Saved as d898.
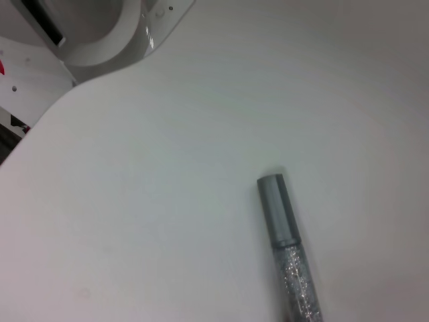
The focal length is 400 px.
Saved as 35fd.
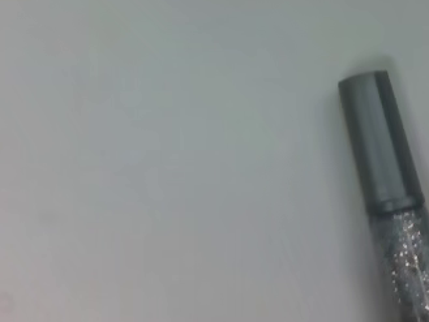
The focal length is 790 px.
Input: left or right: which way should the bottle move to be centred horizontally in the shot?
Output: left
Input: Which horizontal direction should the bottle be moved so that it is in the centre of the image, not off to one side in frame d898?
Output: left
